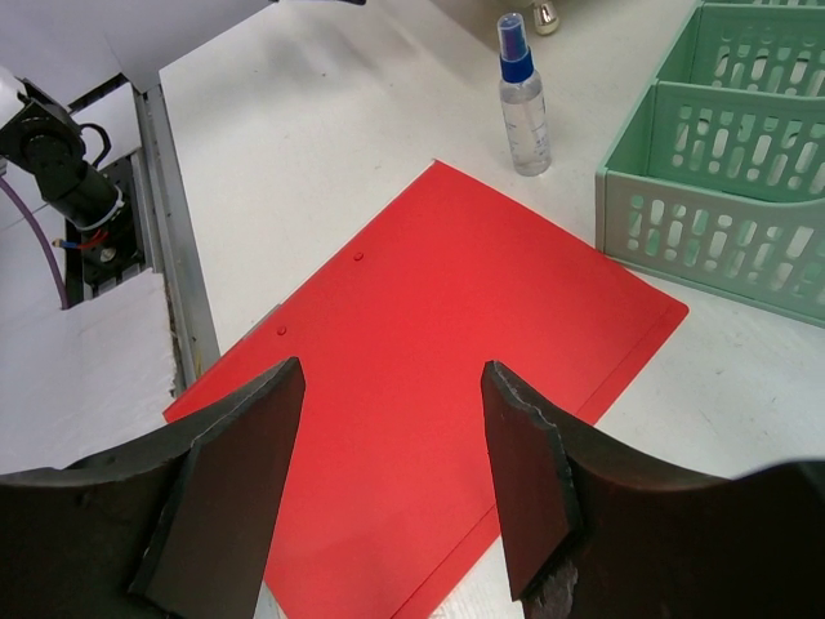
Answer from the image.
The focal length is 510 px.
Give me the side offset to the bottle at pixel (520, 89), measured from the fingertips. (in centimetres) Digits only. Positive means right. 8.2
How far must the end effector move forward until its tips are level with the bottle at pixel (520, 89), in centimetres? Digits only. 27.5
